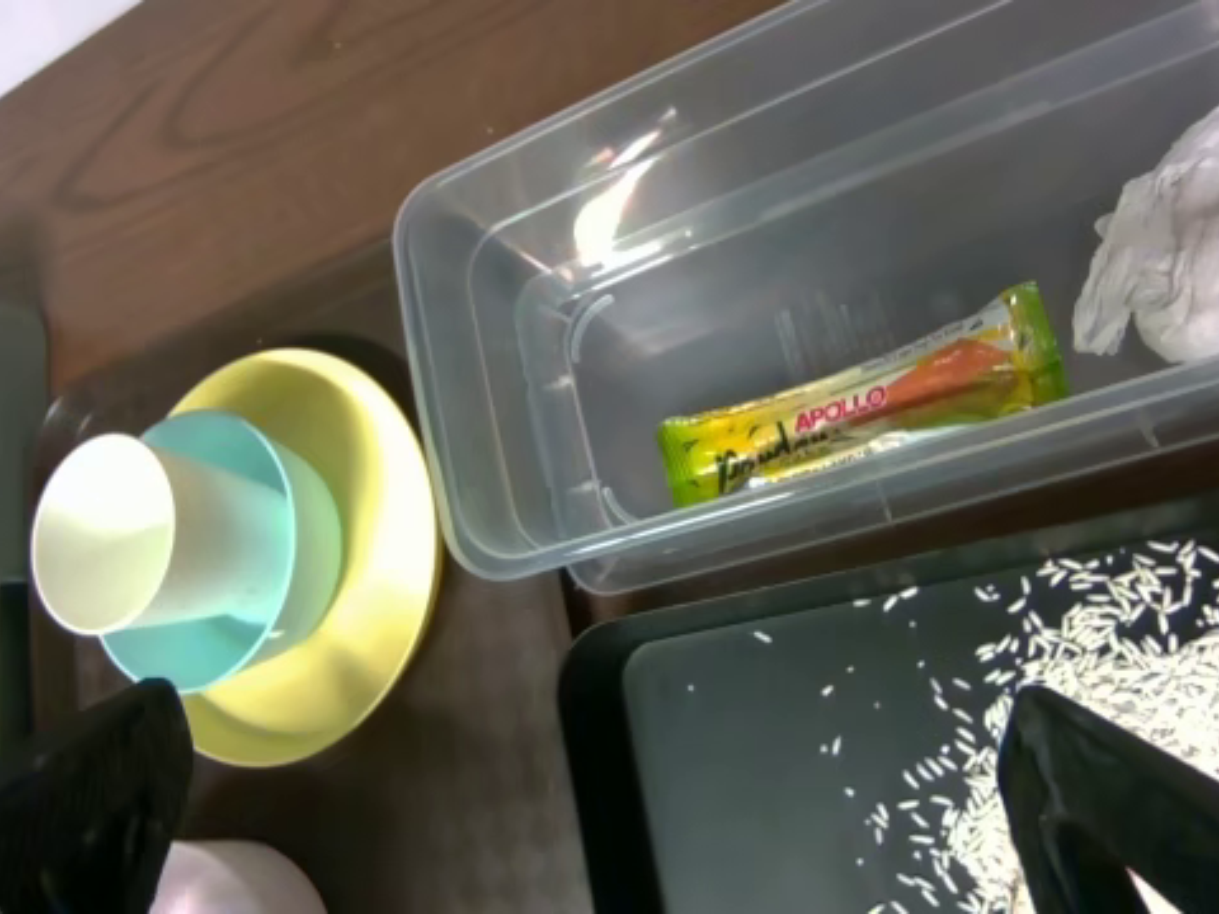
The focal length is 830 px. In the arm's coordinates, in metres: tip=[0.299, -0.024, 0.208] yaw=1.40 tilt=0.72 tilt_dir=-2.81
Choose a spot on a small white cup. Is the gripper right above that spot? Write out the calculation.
Small white cup: at (161, 531)
Where the gripper would land: (823, 663)
Error right in the image: about -0.222 m
Error up in the image: about 0.044 m
Image right, in the arm's axes = (cos(yaw), sin(yaw)) = (cos(1.40), sin(1.40)) = (0.170, 0.985)
Image up, in the arm's axes = (-sin(yaw), cos(yaw)) = (-0.985, 0.170)
Move = error right * image right + error up * image up = -0.222 * (0.170, 0.985) + 0.044 * (-0.985, 0.170) = (-0.081, -0.211) m
New position = tip + move = (0.299, -0.024) + (-0.081, -0.211) = (0.218, -0.235) m
Length of the move = sqrt((-0.081)^2 + (-0.211)^2) = 0.226 m
Lined up (within 0.02 m)? 0.226 >= 0.02, so no
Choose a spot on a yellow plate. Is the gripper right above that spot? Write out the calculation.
Yellow plate: at (290, 707)
Where the gripper would land: (823, 663)
Error right in the image: about -0.232 m
Error up in the image: about -0.027 m
Image right, in the arm's axes = (cos(yaw), sin(yaw)) = (cos(1.40), sin(1.40)) = (0.170, 0.985)
Image up, in the arm's axes = (-sin(yaw), cos(yaw)) = (-0.985, 0.170)
Move = error right * image right + error up * image up = -0.232 * (0.170, 0.985) + (-0.027) * (-0.985, 0.170) = (-0.013, -0.233) m
New position = tip + move = (0.299, -0.024) + (-0.013, -0.233) = (0.286, -0.257) m
Length of the move = sqrt((-0.013)^2 + (-0.233)^2) = 0.233 m
Lined up (within 0.02 m)? 0.233 >= 0.02, so no
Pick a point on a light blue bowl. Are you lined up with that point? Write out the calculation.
Light blue bowl: at (194, 651)
Where the gripper would land: (823, 663)
Error right in the image: about -0.256 m
Error up in the image: about -0.002 m
Image right, in the arm's axes = (cos(yaw), sin(yaw)) = (cos(1.40), sin(1.40)) = (0.170, 0.985)
Image up, in the arm's axes = (-sin(yaw), cos(yaw)) = (-0.985, 0.170)
Move = error right * image right + error up * image up = -0.256 * (0.170, 0.985) + (-0.002) * (-0.985, 0.170) = (-0.042, -0.253) m
New position = tip + move = (0.299, -0.024) + (-0.042, -0.253) = (0.257, -0.277) m
Length of the move = sqrt((-0.042)^2 + (-0.253)^2) = 0.256 m
Lined up (within 0.02 m)? 0.256 >= 0.02, so no
